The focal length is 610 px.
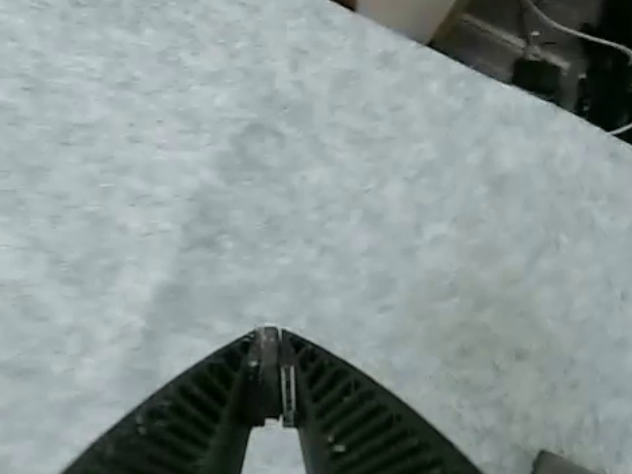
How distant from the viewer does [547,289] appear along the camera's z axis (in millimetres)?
359

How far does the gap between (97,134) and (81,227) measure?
0.055 m

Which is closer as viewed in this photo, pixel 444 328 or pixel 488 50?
pixel 444 328

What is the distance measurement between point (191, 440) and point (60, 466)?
0.235m

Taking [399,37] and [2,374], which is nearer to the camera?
[2,374]

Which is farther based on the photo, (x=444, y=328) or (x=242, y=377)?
(x=444, y=328)

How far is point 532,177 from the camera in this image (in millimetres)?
378

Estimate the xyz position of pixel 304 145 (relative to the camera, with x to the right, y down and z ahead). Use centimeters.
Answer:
(-0.7, -5.4, 36.2)

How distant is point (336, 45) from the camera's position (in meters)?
0.386

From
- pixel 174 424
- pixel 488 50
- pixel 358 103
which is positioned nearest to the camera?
pixel 174 424

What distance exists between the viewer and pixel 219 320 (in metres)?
0.325

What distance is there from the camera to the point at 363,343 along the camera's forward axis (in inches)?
13.09

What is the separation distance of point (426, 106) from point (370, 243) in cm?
9.7

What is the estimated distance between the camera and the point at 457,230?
0.361 meters

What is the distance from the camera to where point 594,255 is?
1.213 feet

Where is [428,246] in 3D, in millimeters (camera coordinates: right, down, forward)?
(65, 5, 355)

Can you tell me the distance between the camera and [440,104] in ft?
1.259

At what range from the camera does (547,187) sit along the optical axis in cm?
37.8

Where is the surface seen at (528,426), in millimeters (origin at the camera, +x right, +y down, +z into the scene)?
(114, 102, 333)

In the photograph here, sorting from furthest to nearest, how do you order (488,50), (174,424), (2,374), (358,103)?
(488,50), (358,103), (2,374), (174,424)

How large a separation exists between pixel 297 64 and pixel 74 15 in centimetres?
13.5

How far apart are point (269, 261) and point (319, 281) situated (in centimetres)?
3.0

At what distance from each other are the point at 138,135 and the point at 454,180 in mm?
186
